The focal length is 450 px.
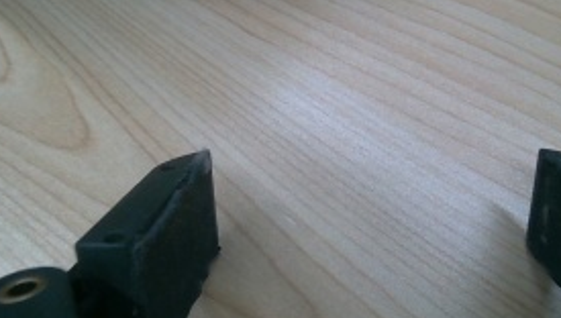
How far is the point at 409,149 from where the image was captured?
0.379 ft

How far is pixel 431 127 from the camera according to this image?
0.12 m

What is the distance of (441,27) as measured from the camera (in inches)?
5.28

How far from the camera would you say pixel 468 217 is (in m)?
0.10

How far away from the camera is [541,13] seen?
0.13 m

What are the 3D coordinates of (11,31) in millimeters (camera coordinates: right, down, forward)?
(-83, -40, 148)

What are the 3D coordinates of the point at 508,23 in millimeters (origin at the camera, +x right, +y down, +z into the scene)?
(73, -44, 133)

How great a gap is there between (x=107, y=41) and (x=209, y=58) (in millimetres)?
33

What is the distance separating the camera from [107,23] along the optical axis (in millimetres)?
147

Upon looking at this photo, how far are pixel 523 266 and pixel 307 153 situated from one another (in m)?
0.06

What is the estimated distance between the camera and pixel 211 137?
0.12 m

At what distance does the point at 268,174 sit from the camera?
116mm

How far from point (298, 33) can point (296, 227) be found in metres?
0.06

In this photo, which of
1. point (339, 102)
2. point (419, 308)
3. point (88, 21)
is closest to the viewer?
point (419, 308)

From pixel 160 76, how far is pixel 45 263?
57 mm

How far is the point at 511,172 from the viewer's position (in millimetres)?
109

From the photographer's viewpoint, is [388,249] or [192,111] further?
[192,111]

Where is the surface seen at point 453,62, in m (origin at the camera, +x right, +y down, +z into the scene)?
(0.052, -0.029, 0.127)

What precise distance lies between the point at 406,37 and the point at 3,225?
12.0 cm

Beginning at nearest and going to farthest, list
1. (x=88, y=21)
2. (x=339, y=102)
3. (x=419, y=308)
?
1. (x=419, y=308)
2. (x=339, y=102)
3. (x=88, y=21)

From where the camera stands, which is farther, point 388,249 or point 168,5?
point 168,5

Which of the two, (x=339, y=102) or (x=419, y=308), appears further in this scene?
(x=339, y=102)
